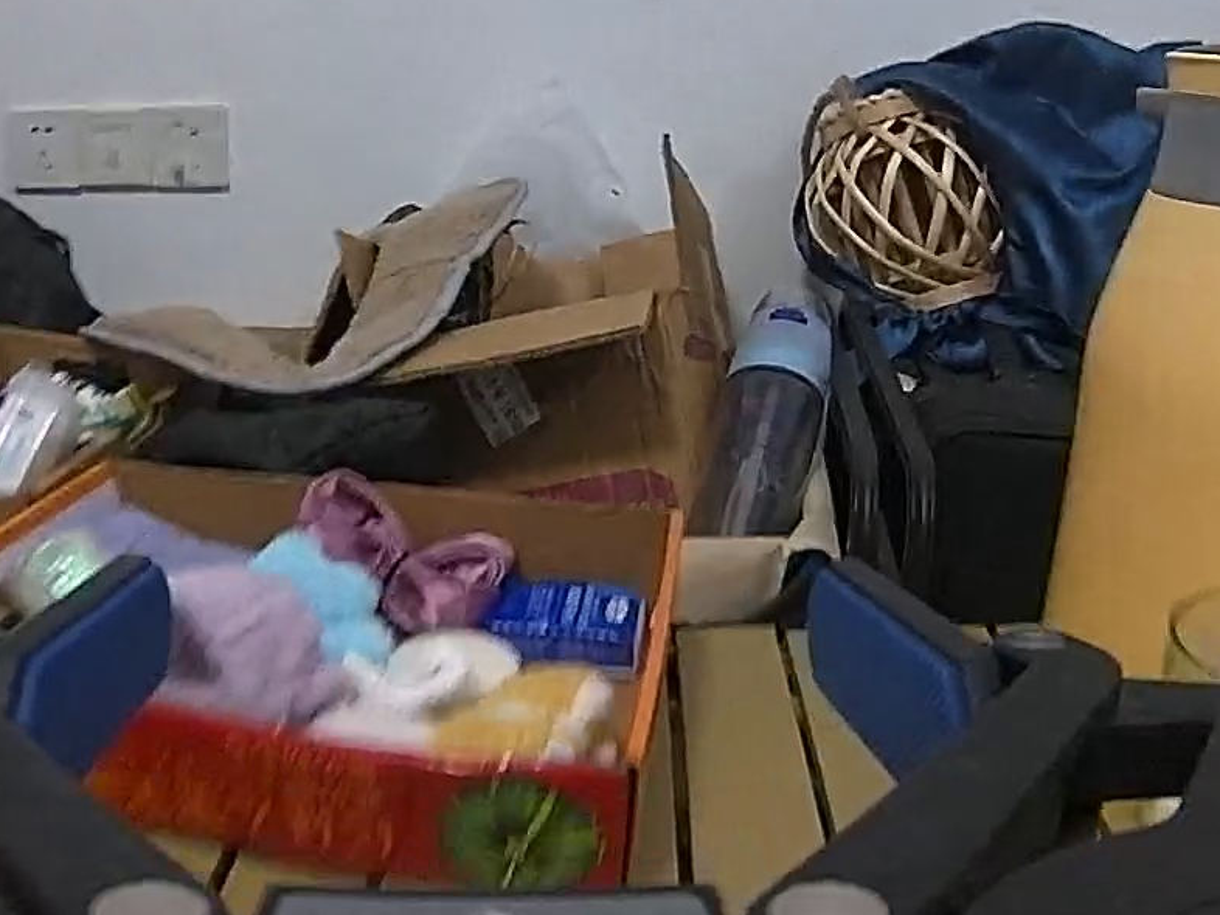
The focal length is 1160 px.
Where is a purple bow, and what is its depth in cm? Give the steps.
Location: (433, 588)
Edge pixels: (298, 516), (489, 603)
Size in the image = sqrt((489 - 298)^2 + (603 - 516)^2) = 210 px
Actual size ≈ 10.1 cm
Depth = focal length * actual size / size in the image = 1160 * 10.1 / 210 = 55.8 cm
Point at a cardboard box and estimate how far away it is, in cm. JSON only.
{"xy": [270, 790], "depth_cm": 38.8}
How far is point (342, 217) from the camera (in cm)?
115.4
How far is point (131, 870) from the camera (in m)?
0.060
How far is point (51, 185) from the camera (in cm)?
117.9
